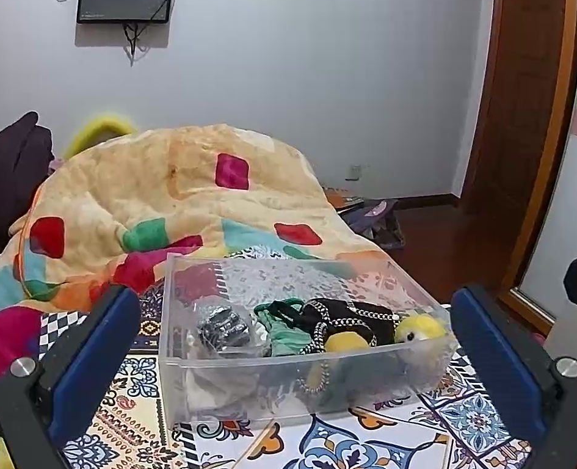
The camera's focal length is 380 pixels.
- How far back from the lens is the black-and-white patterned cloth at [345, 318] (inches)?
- 14 in
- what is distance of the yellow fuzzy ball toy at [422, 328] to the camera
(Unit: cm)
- 32 cm
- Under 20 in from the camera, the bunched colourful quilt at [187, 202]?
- No
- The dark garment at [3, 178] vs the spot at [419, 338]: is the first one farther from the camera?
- Yes
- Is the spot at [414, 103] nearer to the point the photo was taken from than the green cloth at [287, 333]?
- No
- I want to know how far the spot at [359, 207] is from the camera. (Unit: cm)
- 169 cm
